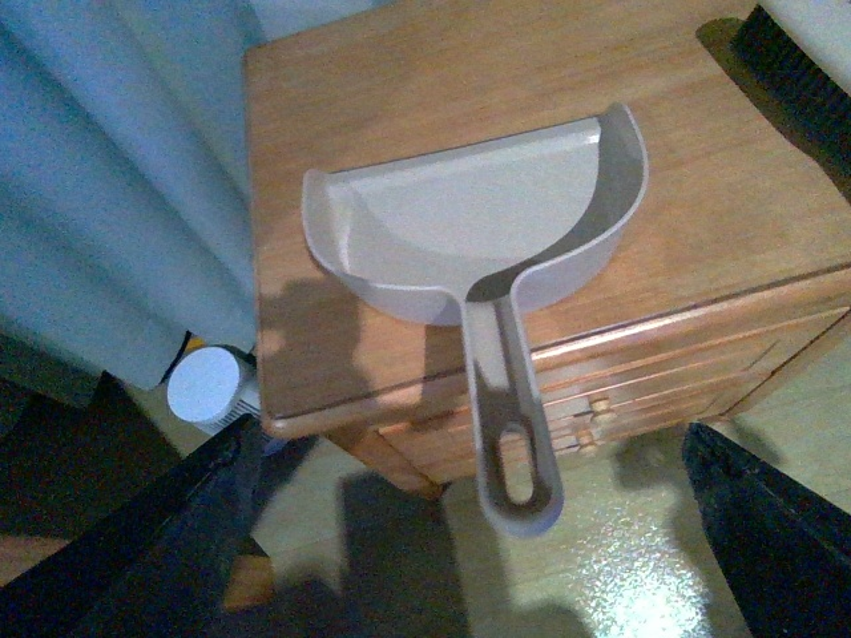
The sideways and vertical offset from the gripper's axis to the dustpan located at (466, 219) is 0.8in right and 2.1in down.
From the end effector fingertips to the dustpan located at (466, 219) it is 11.6in.
